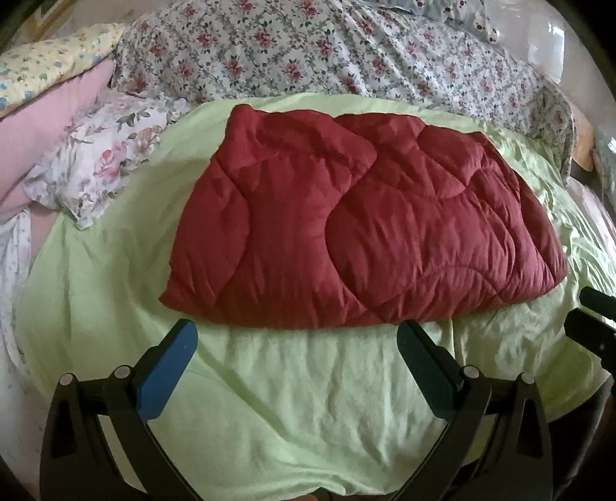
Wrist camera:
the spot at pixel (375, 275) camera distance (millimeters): 167
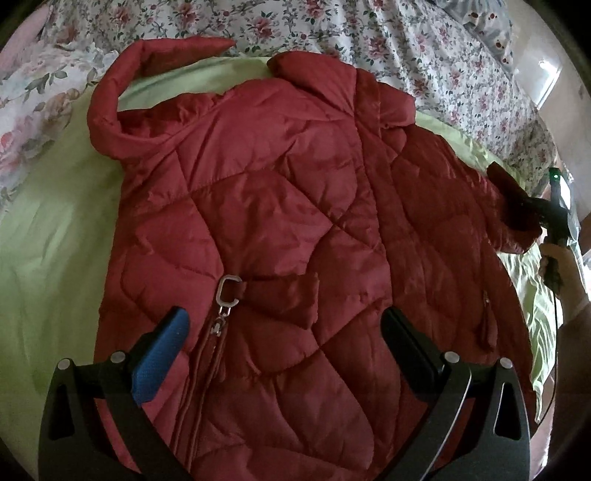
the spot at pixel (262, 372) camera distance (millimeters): 131
